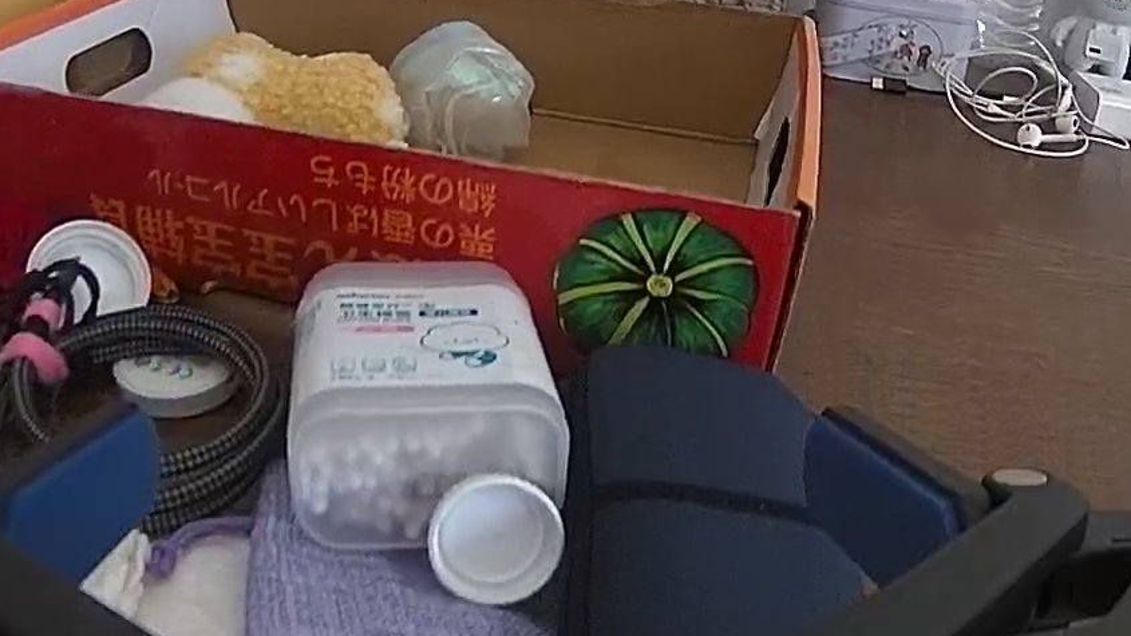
Would it be wrong to say the lilac knitted pouch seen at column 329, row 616 is in the left half of the picture?
[1] yes
[2] no
=> 2
If the goal is to get the lilac knitted pouch farther from the photo's vertical midline, should I tap its right or left side?
[1] right
[2] left
=> 1
